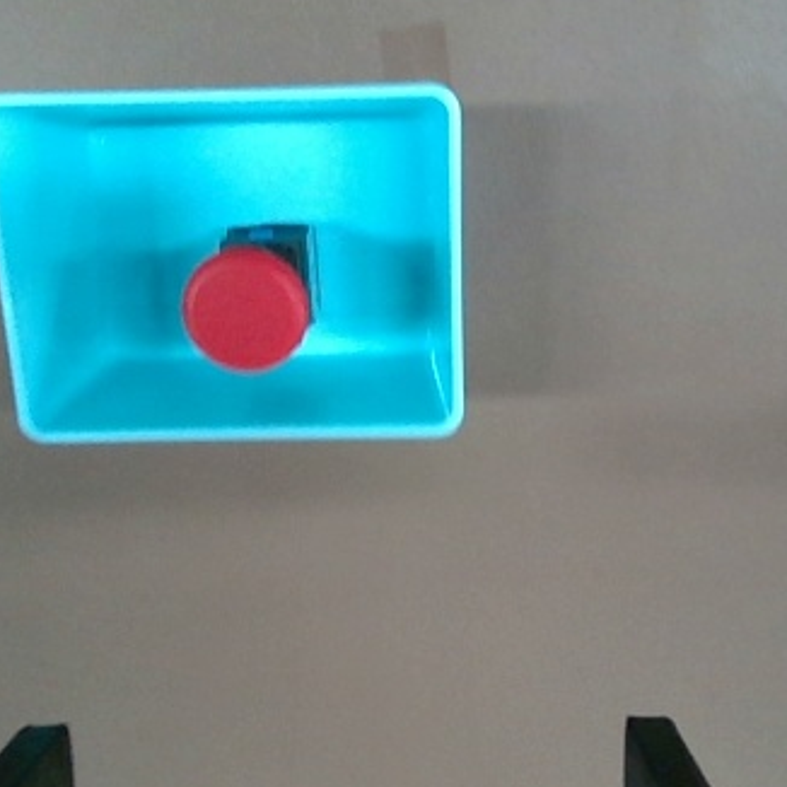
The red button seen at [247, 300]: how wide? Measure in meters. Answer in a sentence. I'd estimate 0.037 m.
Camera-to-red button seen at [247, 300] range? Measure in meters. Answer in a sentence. I'd say 0.279 m.
